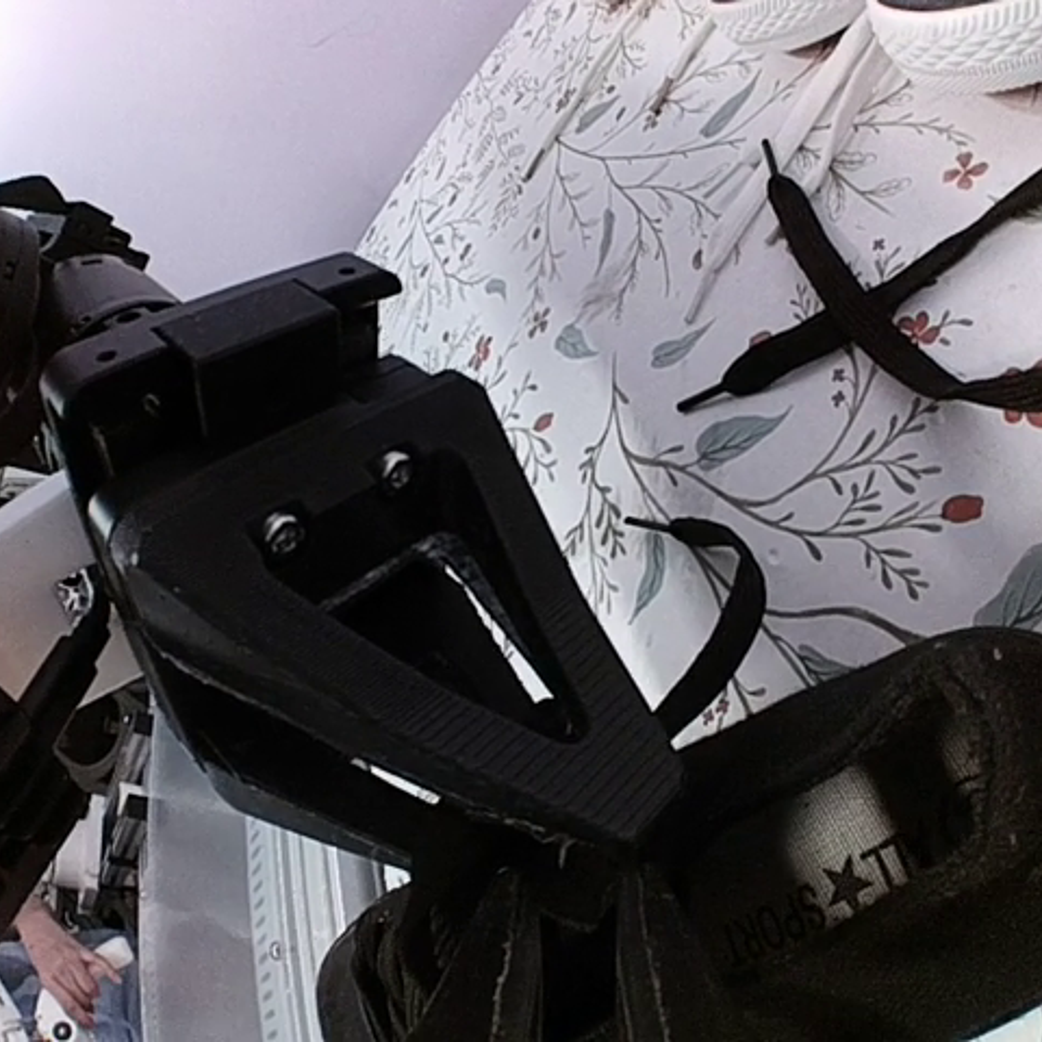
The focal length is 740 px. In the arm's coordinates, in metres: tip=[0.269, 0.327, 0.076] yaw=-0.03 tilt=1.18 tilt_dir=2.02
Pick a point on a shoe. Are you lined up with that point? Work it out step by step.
Shoe: pixel (956, 44)
Spot straight below the gripper: (782, 883)
Offset right in the picture ~ 0.096 m
Offset up in the picture ~ 0.152 m
Picture right, in the arm's axes = (cos(yaw), sin(yaw)) = (cos(-0.03), sin(-0.03)) = (1.000, -0.030)
Picture up, in the arm's axes = (-sin(yaw), cos(yaw)) = (0.030, 1.000)
Move = offset right * picture right + offset up * picture up = 0.096 * (1.000, -0.030) + 0.152 * (0.030, 1.000) = (0.101, 0.149) m
New position = tip + move = (0.269, 0.327) + (0.101, 0.149) = (0.370, 0.476) m
Distance to move = sqrt(0.101**2 + 0.149**2) = 0.180 m
Lined up (within 0.02 m)? 0.180 >= 0.02, so no
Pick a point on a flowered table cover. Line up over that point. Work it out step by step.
Flowered table cover: pixel (901, 519)
Spot straight below the gripper: (782, 883)
Offset right in the picture ~ 0.030 m
Offset up in the picture ~ 0.072 m
Picture right, in the arm's axes = (cos(yaw), sin(yaw)) = (cos(-0.03), sin(-0.03)) = (1.000, -0.030)
Picture up, in the arm's axes = (-sin(yaw), cos(yaw)) = (0.030, 1.000)
Move = offset right * picture right + offset up * picture up = 0.030 * (1.000, -0.030) + 0.072 * (0.030, 1.000) = (0.032, 0.071) m
New position = tip + move = (0.269, 0.327) + (0.032, 0.071) = (0.301, 0.398) m
Distance to move = sqrt(0.032**2 + 0.071**2) = 0.078 m
Lined up already (within 0.02 m)? 0.078 >= 0.02, so no
